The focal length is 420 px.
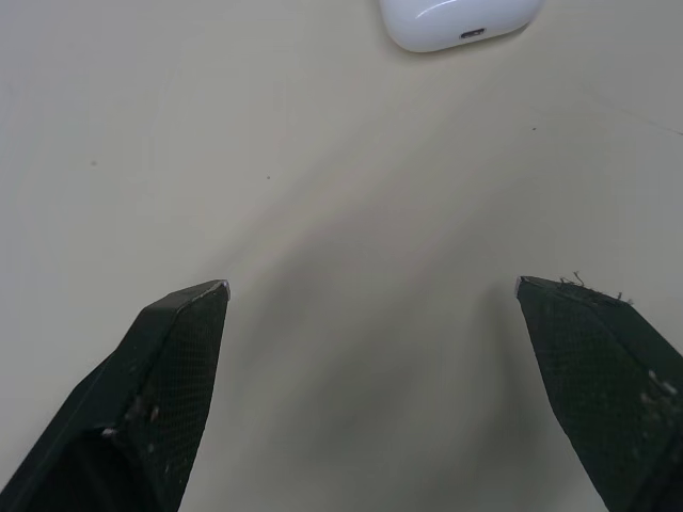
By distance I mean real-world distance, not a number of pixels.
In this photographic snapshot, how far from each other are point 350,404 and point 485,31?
11.3cm

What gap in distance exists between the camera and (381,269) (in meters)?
0.12

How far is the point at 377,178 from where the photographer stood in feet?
0.42

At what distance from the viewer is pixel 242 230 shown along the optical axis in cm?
13.0

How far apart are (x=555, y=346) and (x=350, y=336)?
52 millimetres

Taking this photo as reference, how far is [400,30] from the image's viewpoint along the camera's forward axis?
0.12 meters

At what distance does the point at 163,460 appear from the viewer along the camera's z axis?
0.06 metres

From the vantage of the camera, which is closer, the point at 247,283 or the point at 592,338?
the point at 592,338

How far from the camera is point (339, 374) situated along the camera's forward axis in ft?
0.37

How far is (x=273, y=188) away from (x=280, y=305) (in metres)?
0.04

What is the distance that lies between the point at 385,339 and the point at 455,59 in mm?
89

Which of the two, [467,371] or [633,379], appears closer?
[633,379]

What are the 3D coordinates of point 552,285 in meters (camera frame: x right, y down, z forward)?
(0.045, 0.006, 0.090)

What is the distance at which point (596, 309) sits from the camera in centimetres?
7.2

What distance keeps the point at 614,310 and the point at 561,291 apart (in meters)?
0.01

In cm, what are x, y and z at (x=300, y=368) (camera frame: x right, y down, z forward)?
(-1.2, 3.1, 11.4)

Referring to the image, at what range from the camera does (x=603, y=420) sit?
70 millimetres

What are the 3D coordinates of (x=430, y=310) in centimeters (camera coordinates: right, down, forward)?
(2.4, 1.5, 11.6)

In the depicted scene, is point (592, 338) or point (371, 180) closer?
point (592, 338)

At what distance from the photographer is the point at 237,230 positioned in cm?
13.0

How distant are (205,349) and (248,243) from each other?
4.9 cm
